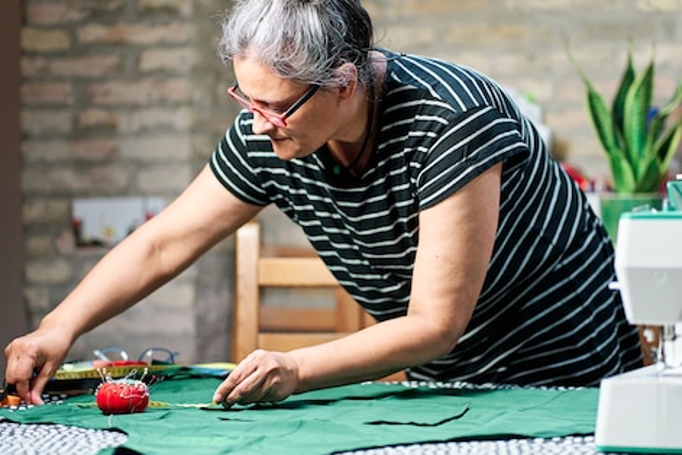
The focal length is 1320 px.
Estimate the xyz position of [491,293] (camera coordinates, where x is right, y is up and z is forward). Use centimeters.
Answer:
(25, -11, 215)

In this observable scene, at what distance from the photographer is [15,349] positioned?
6.74ft

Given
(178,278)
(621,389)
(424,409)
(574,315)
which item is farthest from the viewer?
(178,278)

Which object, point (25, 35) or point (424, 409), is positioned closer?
point (424, 409)

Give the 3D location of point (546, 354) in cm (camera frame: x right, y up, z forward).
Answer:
(35, -21, 221)

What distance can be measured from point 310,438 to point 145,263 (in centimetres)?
76

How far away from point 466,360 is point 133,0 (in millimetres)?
2524

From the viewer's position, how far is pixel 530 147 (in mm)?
2135

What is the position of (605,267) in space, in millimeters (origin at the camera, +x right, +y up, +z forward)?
(463, -70, 2289)

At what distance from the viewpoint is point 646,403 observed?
1.51 metres

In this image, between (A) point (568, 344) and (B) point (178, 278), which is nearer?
(A) point (568, 344)

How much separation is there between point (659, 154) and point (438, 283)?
2.35 metres

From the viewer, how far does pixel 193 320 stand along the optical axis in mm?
4293

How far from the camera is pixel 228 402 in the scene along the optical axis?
1.81 m

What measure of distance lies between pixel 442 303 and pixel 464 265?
0.21 ft

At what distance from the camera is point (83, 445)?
162 centimetres

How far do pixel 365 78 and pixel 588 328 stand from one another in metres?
0.58

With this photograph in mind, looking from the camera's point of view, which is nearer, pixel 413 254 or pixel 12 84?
pixel 413 254

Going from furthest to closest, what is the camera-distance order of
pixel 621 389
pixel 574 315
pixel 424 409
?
pixel 574 315
pixel 424 409
pixel 621 389

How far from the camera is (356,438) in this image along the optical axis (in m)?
1.58

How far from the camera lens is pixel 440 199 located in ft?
6.28

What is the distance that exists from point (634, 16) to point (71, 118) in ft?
6.24

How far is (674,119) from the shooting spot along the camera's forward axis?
4.23 meters
